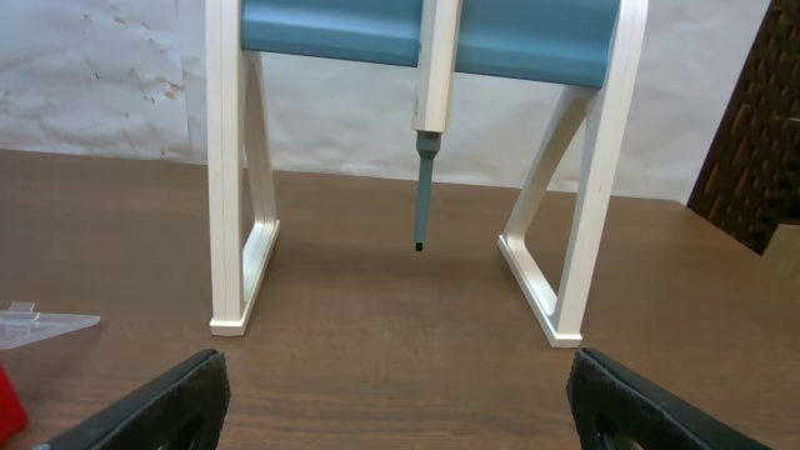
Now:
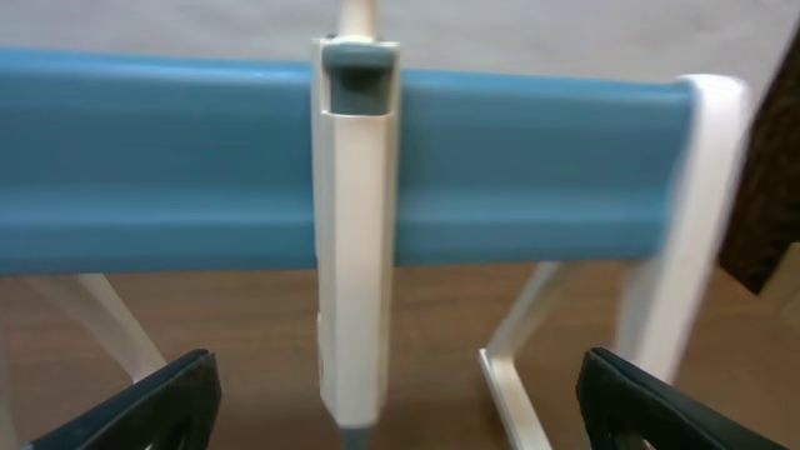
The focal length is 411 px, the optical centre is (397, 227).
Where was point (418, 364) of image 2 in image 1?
[450, 241]
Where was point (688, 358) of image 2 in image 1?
[666, 263]
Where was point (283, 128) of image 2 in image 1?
out of view
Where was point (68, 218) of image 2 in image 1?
[291, 22]
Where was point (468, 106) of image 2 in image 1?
out of view
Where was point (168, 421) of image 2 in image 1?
on the gripper
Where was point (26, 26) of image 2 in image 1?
out of view
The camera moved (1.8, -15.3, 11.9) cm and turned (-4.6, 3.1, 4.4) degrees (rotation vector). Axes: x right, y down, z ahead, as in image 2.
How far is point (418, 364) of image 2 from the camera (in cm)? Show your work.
Match in image 1: (450, 241)
Lens distortion: small
Corrected for the turn = (450, 241) rotated by (4.6, -3.1, -4.4) degrees = (427, 205)
Disparity in y = 205 - 364 = -159 px
Pixels from centre = 205 - 227 = -22 px
Depth = (focal length * move down - pixels from centre * move ahead) / disparity = (411 * (-15.3) - (-22) * 11.9) / (-159) = (-6288.3 - (-261.8)) / (-159) = -6026.5 / (-159) = 37.9 cm
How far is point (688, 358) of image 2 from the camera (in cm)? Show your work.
Match in image 1: (666, 263)
Lens distortion: small
Corrected for the turn = (666, 263) rotated by (4.6, -3.1, -4.4) degrees = (636, 210)
Disparity in y = 210 - 358 = -148 px
Pixels from centre = 210 - 227 = -17 px
Depth = (focal length * move down - pixels from centre * move ahead) / disparity = (411 * (-15.3) - (-17) * 11.9) / (-148) = (-6288.3 - (-202.3)) / (-148) = -6086 / (-148) = 41.1 cm
